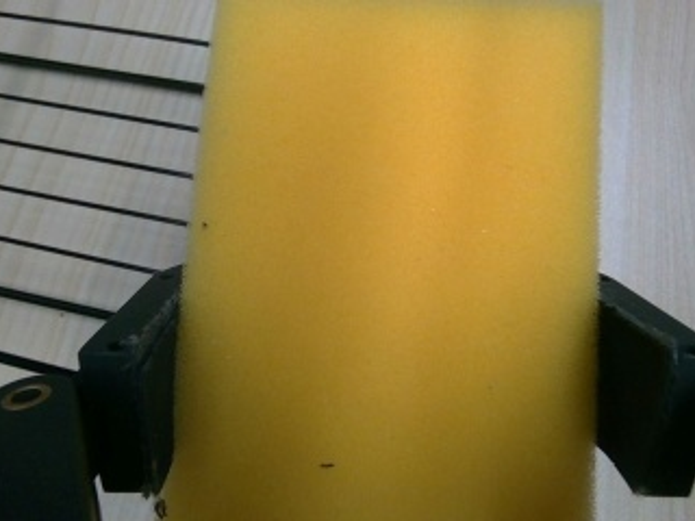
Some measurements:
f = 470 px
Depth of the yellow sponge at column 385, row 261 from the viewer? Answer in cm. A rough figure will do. Roughly 7 cm from the viewpoint.
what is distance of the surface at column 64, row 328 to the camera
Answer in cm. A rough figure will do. Depth: 18 cm.
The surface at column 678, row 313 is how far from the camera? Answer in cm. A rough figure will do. About 18 cm.
